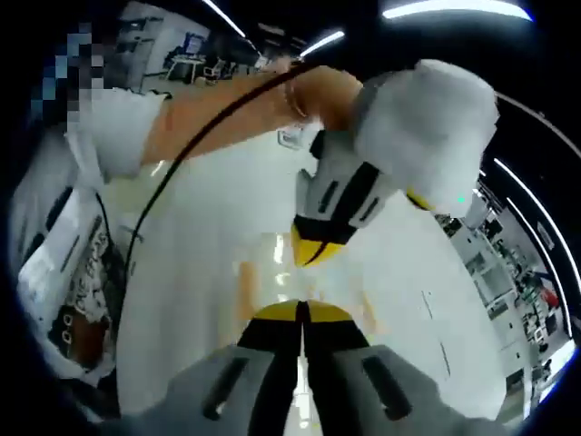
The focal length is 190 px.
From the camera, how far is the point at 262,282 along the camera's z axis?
240mm

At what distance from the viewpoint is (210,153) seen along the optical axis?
398mm

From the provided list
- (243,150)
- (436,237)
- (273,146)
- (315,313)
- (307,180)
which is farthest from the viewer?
(436,237)

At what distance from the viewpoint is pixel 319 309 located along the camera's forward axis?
0.094m

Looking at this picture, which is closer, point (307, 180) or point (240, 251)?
point (307, 180)

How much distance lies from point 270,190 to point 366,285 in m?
0.270

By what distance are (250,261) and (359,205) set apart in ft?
0.571

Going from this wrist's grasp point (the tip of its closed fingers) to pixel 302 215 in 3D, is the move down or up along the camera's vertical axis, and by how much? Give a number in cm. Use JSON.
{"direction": "up", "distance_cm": 5.7}

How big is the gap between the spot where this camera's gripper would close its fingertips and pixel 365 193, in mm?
85

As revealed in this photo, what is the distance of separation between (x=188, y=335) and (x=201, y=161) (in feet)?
1.126

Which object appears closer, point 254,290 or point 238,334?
point 238,334

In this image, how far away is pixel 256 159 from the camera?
0.467 m

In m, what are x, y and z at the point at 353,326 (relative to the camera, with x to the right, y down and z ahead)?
(0.024, 0.050, 0.075)

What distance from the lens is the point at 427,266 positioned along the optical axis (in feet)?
1.568

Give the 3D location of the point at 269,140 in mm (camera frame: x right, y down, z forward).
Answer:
(-106, -261, 598)

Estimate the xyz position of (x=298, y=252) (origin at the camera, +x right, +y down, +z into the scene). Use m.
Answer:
(-0.002, 0.031, 0.170)

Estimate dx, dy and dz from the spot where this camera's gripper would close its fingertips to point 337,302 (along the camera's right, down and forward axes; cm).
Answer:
(4.4, 7.3, 13.7)

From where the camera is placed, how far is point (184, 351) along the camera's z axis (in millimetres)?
132

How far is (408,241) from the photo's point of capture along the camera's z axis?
53.2 centimetres

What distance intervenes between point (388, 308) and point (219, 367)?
33.8cm

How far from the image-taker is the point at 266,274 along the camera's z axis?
0.252 meters

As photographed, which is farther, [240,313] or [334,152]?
[240,313]

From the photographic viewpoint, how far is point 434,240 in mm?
668

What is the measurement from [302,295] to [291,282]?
2.5 centimetres

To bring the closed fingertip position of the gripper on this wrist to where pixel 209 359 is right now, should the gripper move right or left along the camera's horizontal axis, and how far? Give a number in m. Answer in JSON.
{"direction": "left", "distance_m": 0.043}

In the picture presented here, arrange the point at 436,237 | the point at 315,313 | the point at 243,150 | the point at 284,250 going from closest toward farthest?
the point at 315,313
the point at 284,250
the point at 243,150
the point at 436,237

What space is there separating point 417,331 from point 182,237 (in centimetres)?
44.7
